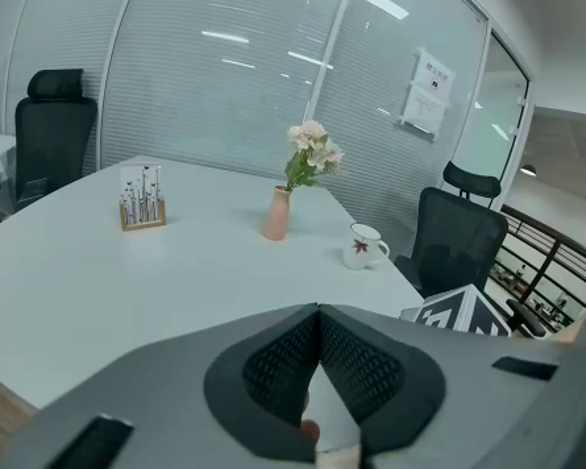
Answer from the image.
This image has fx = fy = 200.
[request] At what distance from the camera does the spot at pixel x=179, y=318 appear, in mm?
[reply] I'd say 274 mm.
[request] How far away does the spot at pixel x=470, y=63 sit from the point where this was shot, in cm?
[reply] I'd estimate 72.2 cm.
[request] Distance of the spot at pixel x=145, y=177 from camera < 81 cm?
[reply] Yes
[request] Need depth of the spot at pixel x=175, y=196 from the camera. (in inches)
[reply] Around 23.2 in.
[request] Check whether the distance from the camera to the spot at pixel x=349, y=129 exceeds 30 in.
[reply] Yes
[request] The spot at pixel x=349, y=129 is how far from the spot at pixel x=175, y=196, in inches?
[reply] approx 34.9 in
